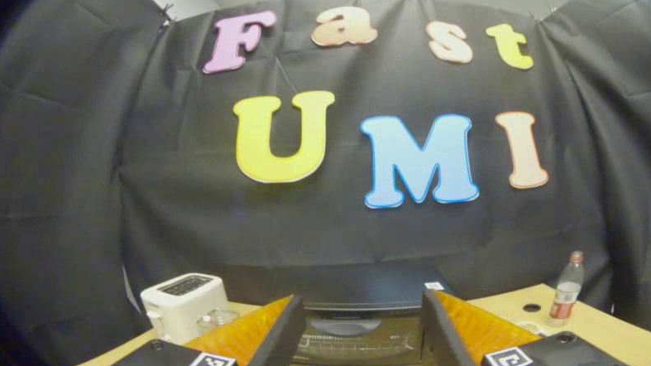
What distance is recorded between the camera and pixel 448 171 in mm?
786

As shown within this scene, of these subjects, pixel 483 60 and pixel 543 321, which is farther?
pixel 483 60

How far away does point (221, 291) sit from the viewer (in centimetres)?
64.8

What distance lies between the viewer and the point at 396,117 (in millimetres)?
832

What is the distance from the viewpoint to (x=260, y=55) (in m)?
0.930

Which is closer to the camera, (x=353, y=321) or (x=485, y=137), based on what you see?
(x=353, y=321)

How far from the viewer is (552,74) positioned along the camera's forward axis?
0.785 meters

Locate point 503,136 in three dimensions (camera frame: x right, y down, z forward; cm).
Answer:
(63.3, -19.0, 78.1)

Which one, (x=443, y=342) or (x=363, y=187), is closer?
(x=443, y=342)

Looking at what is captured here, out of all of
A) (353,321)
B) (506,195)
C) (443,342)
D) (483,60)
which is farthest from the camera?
(483,60)

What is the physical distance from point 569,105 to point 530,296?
0.919 meters

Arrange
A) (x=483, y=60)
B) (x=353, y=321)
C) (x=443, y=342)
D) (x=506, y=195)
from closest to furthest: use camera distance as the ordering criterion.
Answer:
1. (x=443, y=342)
2. (x=353, y=321)
3. (x=506, y=195)
4. (x=483, y=60)

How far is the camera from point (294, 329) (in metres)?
0.125

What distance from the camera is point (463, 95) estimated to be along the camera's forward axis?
821 mm

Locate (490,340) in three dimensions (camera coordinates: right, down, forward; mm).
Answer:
(63, 73, 72)

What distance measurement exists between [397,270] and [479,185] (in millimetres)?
426

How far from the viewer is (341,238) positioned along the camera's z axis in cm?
79.9

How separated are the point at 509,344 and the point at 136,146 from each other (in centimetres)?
117.5

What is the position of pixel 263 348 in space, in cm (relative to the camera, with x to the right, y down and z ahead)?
(-2.8, 7.7, 8.8)

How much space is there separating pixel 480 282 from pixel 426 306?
0.788 metres

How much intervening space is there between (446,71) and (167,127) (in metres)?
1.098

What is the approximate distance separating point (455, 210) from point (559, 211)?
45.9 cm

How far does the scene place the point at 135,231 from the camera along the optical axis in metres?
0.827
